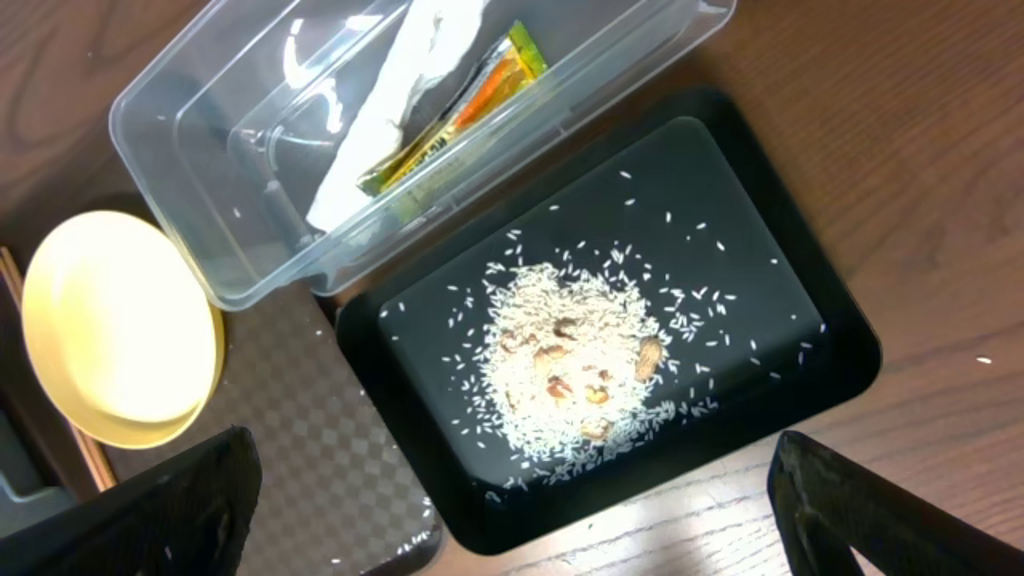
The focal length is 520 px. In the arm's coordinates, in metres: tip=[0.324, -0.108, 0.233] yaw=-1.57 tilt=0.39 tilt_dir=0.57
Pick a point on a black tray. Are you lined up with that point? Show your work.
Black tray: pixel (684, 162)
Spot straight below the gripper: (593, 304)
Error right in the image ≈ 0.051 m
Error up in the image ≈ 0.086 m
Image right, in the arm's axes = (cos(yaw), sin(yaw)) = (cos(-1.57), sin(-1.57)) = (0.001, -1.000)
Image up, in the arm's axes = (-sin(yaw), cos(yaw)) = (1.000, 0.001)
Move = error right × image right + error up × image up = 0.051 × (0.001, -1.000) + 0.086 × (1.000, 0.001) = (0.086, -0.051) m
Goal = tip + move = (0.324, -0.108) + (0.086, -0.051) = (0.410, -0.159) m
Distance to move = √(0.086² + (-0.051)²) = 0.100 m
Lined up (within 0.02 m)? 0.100 ≥ 0.02, so no
